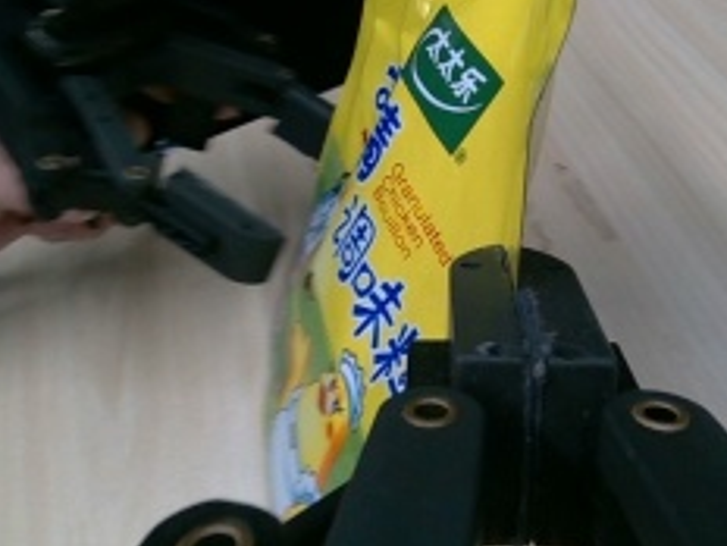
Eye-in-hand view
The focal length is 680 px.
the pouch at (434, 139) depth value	0.128 metres
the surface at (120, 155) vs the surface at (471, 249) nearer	The surface at (471, 249)
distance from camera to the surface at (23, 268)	0.374 metres
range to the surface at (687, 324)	0.240 metres
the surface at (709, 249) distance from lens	0.255 metres
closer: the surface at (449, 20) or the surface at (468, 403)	The surface at (468, 403)
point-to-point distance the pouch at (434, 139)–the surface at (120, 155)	0.122 metres
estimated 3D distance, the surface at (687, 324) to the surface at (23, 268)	0.325 metres
